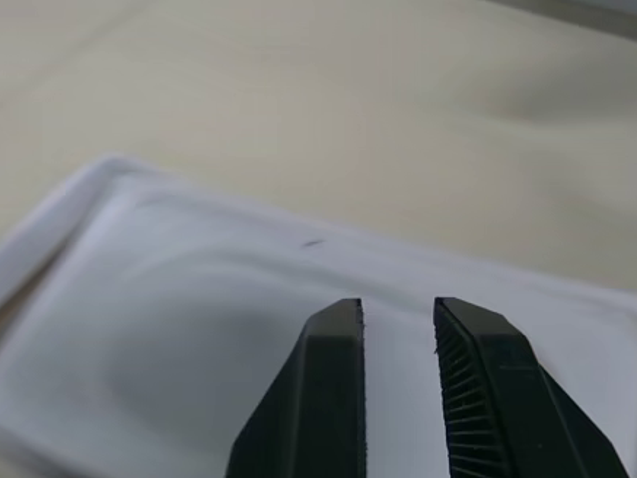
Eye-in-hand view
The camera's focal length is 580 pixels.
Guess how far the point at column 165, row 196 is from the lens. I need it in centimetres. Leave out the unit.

20.4

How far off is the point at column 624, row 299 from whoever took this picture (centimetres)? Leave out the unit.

17.0

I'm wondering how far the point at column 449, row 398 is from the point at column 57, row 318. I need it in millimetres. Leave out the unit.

134

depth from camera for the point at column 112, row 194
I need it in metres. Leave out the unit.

0.206

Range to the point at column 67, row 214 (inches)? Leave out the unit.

7.8

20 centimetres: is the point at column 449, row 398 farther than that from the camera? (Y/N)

N

